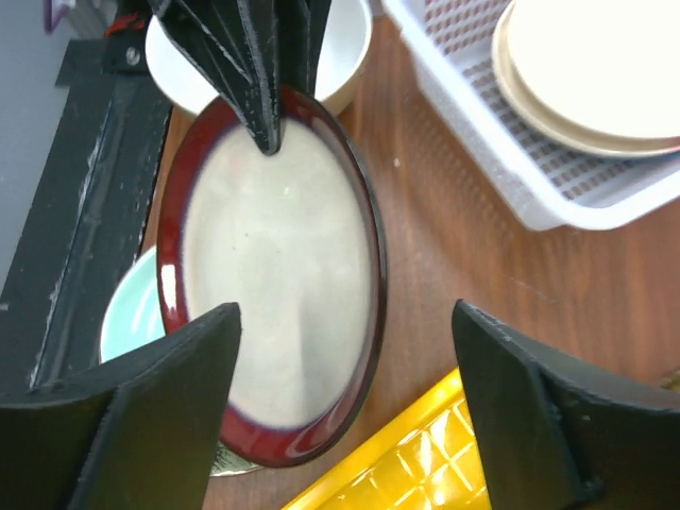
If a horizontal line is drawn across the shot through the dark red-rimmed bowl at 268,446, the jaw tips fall above it.
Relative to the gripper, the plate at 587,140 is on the right.
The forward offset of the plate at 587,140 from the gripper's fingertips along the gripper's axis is 0.200 m.
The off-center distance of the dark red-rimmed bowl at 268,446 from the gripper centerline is 0.040 m to the left.
